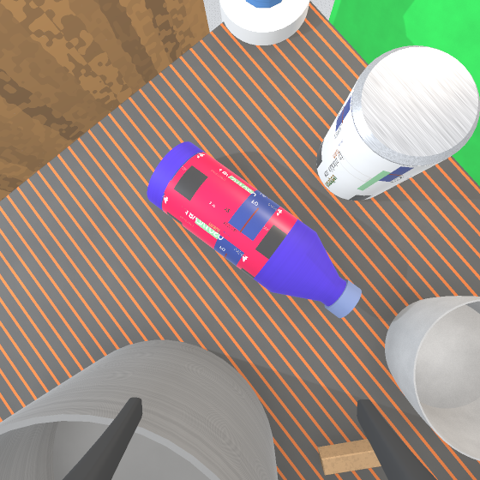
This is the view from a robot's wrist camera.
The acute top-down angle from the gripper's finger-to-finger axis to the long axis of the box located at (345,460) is 11 deg.
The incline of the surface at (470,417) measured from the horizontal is 80 deg.
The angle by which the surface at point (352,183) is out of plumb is 0 deg.
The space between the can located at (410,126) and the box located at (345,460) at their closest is 21.5 centimeters.
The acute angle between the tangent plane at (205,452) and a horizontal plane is 90 deg.
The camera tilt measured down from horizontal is 85 deg.
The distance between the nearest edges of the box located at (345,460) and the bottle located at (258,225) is 11.8 centimeters.
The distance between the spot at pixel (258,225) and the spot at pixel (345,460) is 21.4 centimeters.
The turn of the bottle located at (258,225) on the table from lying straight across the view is 37 deg.
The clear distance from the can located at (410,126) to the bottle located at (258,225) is 4.5 centimeters.
